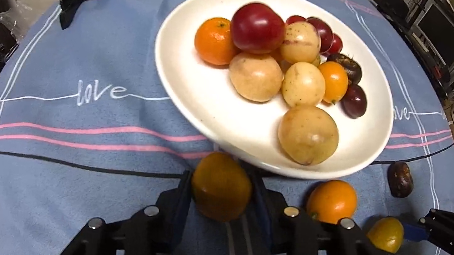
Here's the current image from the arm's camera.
(1) Is the small round deep-orange citrus fruit located at 221,187 supposed to come closer to the camera or go farther from the camera to get to the white oval ceramic plate located at 186,84?
Solution: farther
(2) Is the width of the small round deep-orange citrus fruit located at 221,187 smaller than 7 centimetres?
Solution: yep
(3) Hey, how would you shift the dimpled orange tangerine located at 214,41 so it ends up where the white oval ceramic plate located at 186,84 is? Use the camera's left/right, up/down and forward/back. Give it in centimetres.
Solution: 2.2 centimetres to the left; 3.7 centimetres down; 0.0 centimetres forward
(4) With respect to the image's vertical axis, is the small round deep-orange citrus fruit located at 221,187 displaced down or up from the white oval ceramic plate located at 186,84?
Solution: down
